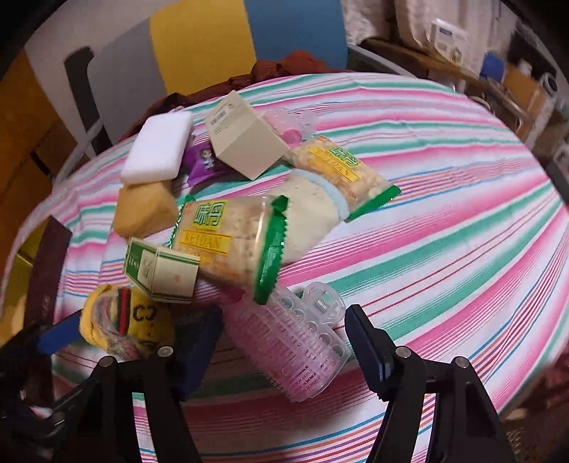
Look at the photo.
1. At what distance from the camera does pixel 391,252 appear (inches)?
6.2 in
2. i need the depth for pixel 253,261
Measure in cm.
11.0 cm
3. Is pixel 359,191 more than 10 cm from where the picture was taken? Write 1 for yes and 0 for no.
1
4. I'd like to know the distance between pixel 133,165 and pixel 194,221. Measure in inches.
3.8 in
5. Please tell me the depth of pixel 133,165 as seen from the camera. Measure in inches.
6.1 in
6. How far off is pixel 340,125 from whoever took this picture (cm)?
24.6 cm
